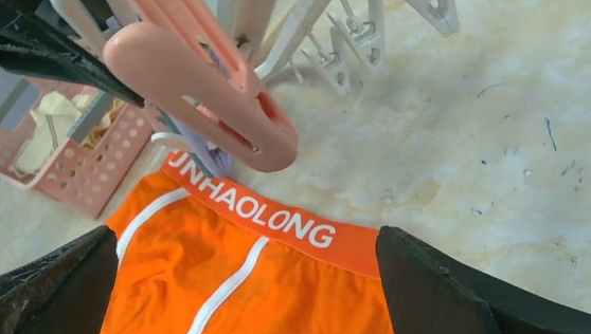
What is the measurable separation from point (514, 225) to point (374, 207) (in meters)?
0.085

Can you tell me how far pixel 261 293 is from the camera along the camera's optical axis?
0.981 ft

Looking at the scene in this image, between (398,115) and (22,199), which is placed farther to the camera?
(22,199)

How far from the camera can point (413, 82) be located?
0.354 meters

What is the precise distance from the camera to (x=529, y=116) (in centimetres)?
28.9

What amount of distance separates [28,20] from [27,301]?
11.4 centimetres

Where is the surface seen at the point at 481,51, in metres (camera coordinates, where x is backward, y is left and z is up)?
(-0.337, -0.132, 0.083)

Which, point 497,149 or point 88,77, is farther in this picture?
point 497,149

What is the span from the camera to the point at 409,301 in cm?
12.1

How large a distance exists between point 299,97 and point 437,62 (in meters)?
0.123

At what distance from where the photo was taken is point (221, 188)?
381mm

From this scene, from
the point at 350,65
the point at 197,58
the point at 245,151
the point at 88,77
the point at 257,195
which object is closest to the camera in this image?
the point at 197,58

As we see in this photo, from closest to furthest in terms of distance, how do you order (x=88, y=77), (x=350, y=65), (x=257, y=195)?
(x=88, y=77), (x=257, y=195), (x=350, y=65)

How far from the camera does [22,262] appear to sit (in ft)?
1.699

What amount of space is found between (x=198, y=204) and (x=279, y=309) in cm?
12.7

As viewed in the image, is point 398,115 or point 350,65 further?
point 350,65

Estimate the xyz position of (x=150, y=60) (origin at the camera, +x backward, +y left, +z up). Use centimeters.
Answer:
(-8.8, 2.9, 2.1)

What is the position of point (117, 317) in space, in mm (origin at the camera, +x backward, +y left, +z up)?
(-349, 141, -119)

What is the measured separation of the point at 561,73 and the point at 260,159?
25.2 centimetres

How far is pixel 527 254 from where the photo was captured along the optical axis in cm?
24.5

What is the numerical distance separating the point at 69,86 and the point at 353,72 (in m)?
0.489

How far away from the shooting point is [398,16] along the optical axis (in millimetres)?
406

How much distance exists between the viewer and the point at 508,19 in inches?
13.39
